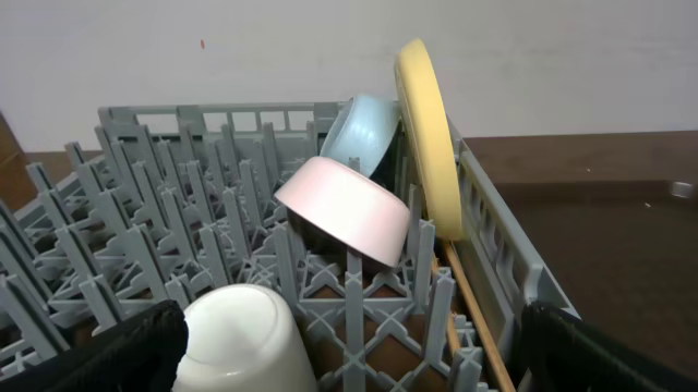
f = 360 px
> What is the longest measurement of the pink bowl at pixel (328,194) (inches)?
Around 3.9 in.
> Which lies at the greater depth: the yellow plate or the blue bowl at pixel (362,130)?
The blue bowl.
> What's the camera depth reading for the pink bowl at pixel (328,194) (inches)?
Around 10.1 in.
